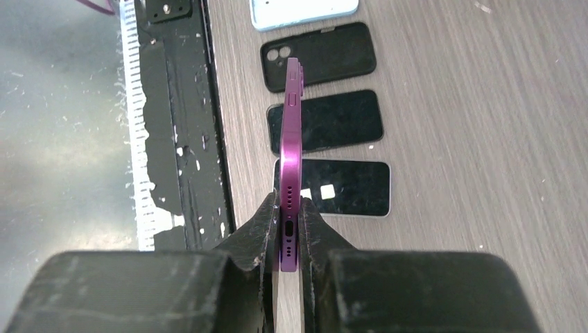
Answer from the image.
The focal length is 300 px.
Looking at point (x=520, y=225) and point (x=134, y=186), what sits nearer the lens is point (x=520, y=225).
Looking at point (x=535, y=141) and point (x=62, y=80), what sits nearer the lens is point (x=535, y=141).
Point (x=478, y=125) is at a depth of 37 cm.
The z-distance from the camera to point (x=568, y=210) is 34 cm.
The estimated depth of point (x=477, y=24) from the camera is 39 cm.
